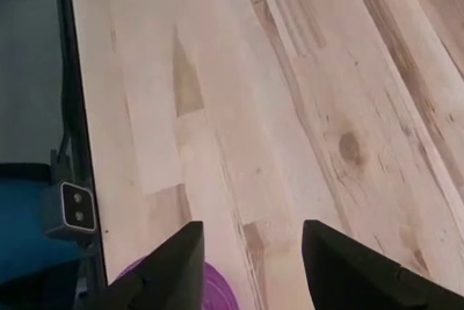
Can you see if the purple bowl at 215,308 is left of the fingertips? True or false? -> True
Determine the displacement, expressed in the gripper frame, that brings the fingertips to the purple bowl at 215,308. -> 19 millimetres to the left / 168 millimetres down / 167 millimetres forward
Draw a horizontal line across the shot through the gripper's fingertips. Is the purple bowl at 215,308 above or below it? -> Below
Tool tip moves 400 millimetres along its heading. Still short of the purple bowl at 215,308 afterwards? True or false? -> False
